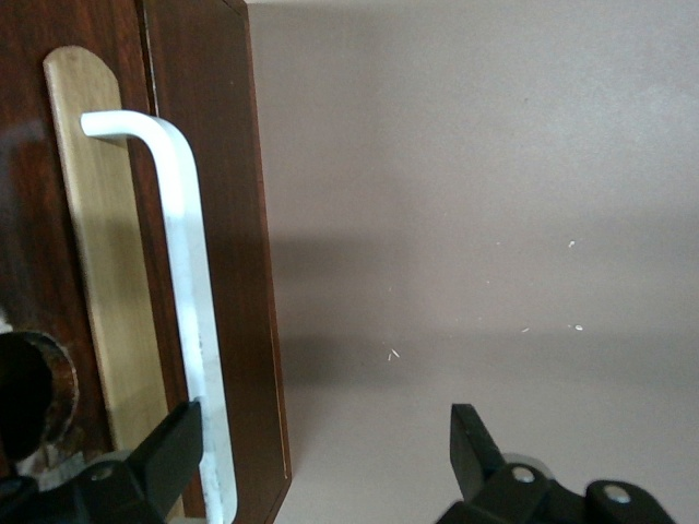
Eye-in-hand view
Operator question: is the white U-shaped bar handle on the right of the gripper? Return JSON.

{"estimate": false}

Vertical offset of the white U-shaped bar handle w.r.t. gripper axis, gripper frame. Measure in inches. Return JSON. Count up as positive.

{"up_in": 4.0}

